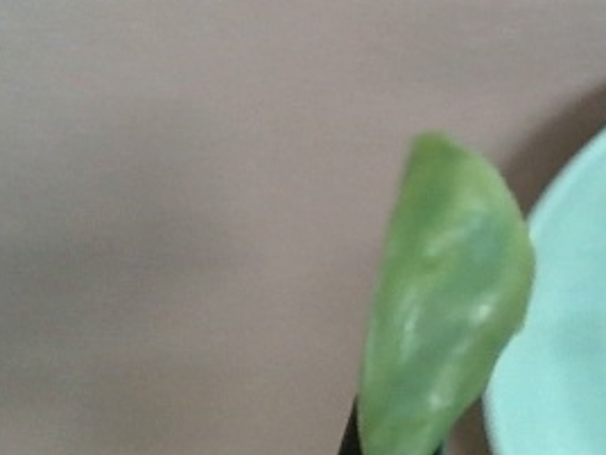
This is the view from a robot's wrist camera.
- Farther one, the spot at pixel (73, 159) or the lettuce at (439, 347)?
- the spot at pixel (73, 159)
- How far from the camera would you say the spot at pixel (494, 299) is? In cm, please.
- 13.3 cm
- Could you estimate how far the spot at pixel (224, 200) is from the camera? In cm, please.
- 28.3 cm
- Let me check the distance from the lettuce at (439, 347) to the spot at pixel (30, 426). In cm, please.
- 20.5 cm
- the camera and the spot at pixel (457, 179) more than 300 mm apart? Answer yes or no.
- no
